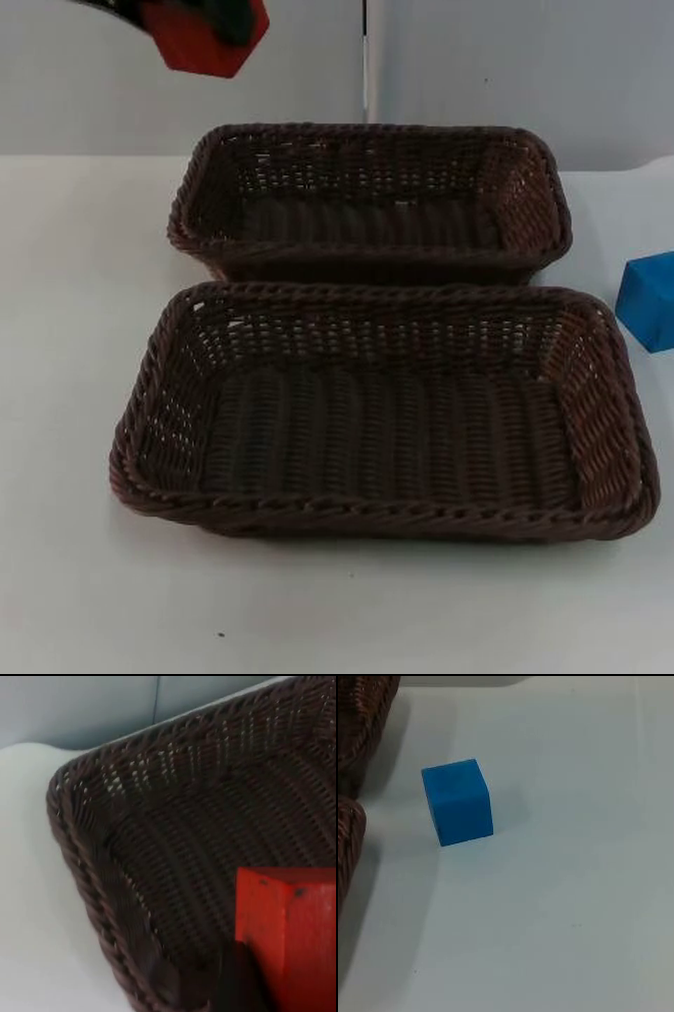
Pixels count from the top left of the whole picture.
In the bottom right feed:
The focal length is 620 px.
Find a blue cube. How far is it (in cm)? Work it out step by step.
Position in the image: (457, 802)
Opposite edges: (450, 763), (468, 840)
Size in the image = √((468 - 450)² + (840 - 763)²) = 79 px
Actual size ≈ 6.8 cm
Distance from the camera = focal length · actual size / size in the image = 620 · 6.8 / 79 = 53.4 cm
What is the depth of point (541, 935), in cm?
48.1
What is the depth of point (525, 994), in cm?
44.7
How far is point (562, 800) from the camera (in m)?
0.58
